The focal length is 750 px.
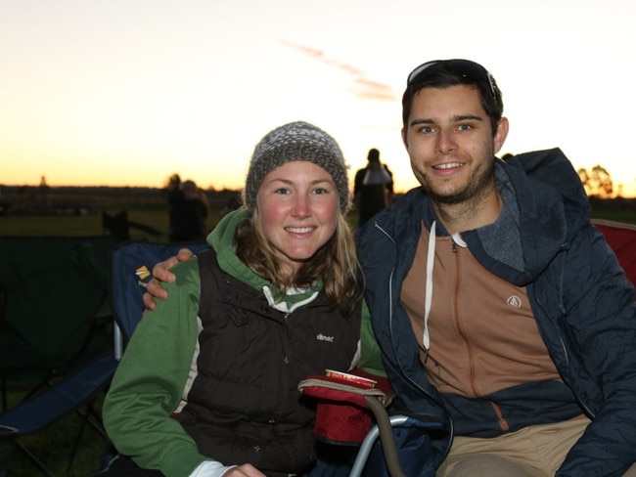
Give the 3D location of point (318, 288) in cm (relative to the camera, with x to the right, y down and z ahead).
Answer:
(0, 16, 247)

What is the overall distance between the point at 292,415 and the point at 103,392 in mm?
3667

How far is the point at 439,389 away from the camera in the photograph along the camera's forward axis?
2.49 m

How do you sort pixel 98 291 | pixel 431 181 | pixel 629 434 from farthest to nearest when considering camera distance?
pixel 98 291
pixel 431 181
pixel 629 434

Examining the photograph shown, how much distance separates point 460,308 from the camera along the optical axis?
2379 mm

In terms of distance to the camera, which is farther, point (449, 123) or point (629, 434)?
point (449, 123)

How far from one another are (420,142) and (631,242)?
82 centimetres

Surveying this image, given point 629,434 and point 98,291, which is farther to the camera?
point 98,291

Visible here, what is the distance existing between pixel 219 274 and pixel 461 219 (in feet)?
2.63

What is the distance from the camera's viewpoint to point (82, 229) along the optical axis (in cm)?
3938

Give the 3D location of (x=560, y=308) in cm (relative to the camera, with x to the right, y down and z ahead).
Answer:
(72, 21, 224)

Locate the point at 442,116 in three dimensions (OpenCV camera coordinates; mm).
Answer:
(412, -402, 2492)

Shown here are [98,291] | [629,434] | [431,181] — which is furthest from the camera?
[98,291]

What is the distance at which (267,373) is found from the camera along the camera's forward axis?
230 centimetres

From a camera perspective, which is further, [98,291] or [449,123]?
[98,291]

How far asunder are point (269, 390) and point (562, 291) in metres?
0.92

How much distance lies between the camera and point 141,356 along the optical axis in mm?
2188

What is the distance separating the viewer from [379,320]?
8.04ft

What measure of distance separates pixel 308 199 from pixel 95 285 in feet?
10.2

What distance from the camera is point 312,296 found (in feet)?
8.00

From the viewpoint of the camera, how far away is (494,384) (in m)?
2.39

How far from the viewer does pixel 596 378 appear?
7.29ft

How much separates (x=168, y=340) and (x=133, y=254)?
84cm
